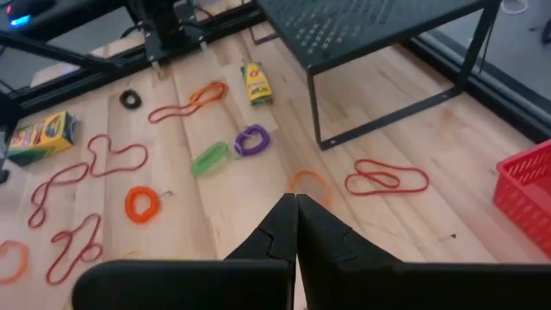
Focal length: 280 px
Input: Is the point at (x=309, y=187) less than 70 cm away from where the picture was taken? Answer in JSON.
Output: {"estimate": true}
Input: Using depth, how far is the point at (x=309, y=187) from the point at (x=214, y=71) in cm? Answer in JSON.
Output: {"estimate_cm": 31.3}
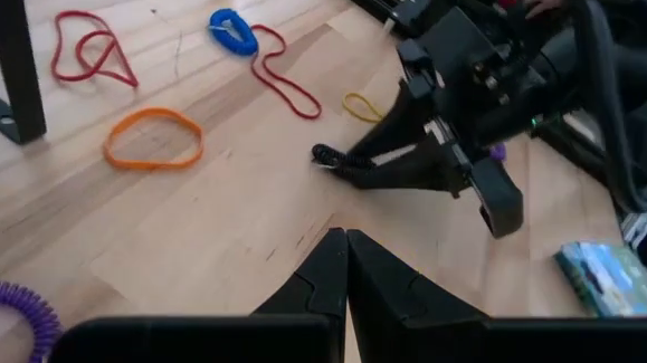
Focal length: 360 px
Input: Is the point at (x=183, y=89) less than 10 cm away from where the picture was taken? Answer in JSON.
Output: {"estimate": false}
Input: Using depth, how far is the point at (x=326, y=68) from the point at (x=121, y=13) in cm? Answer in JSON.
Output: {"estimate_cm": 20.1}
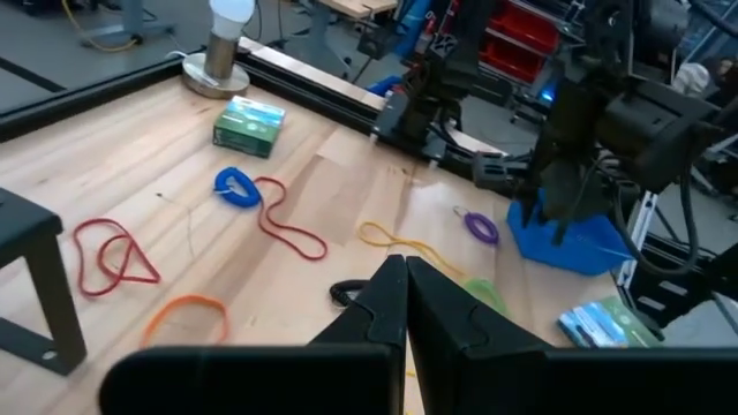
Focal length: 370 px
Input: Is the point at (x=275, y=22) less than 500 cm away from where the picture was taken? Answer in JSON.
Output: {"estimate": true}
Input: Using depth, how far is the point at (x=317, y=209) from the point at (x=122, y=66) in cm? Answer in JSON.
Output: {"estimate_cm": 232.1}
